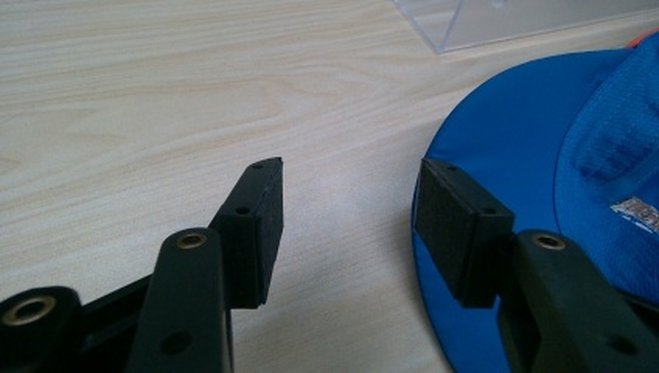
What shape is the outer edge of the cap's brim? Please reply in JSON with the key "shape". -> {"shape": "curved"}
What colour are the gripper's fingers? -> The gripper's fingers are black.
Estimate the distance between the camera and point (536, 275). (in cm) -> about 6.2 cm
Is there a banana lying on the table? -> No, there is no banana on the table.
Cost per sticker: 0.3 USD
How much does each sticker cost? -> Each sticker costs 0.3 USD.
